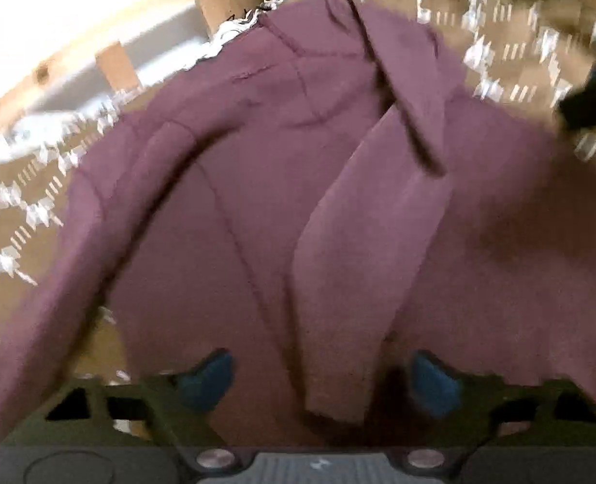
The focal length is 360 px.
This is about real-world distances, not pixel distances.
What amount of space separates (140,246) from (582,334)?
31.4 centimetres

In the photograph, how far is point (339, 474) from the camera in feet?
0.169

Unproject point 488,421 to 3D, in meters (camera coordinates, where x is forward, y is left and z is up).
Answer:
(0.064, -0.042, -0.040)

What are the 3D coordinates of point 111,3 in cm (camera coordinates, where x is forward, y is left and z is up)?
(44.6, 32.1, 40.8)

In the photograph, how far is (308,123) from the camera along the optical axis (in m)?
0.324

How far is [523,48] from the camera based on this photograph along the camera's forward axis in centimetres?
27.3

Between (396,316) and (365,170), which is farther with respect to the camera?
(365,170)

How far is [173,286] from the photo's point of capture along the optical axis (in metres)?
0.243

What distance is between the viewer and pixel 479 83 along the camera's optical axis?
28.3 cm

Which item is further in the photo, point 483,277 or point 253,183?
point 253,183

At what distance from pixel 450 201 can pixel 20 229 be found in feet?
1.395

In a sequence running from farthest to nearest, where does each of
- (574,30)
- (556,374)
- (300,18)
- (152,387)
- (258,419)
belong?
(300,18)
(574,30)
(258,419)
(556,374)
(152,387)

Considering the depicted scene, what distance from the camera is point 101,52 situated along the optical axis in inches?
17.44

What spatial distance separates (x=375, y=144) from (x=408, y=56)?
0.132m

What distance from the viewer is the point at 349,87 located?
32.9 cm

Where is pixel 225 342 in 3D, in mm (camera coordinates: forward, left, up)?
(203, 43, -59)

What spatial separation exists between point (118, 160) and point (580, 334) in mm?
384

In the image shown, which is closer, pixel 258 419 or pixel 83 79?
pixel 258 419

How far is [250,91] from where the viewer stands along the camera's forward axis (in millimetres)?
328

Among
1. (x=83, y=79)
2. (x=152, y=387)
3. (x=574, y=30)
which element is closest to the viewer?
(x=152, y=387)

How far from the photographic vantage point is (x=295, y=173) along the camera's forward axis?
0.929ft

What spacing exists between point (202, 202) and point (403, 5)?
342mm

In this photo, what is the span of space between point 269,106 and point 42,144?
33.0 centimetres
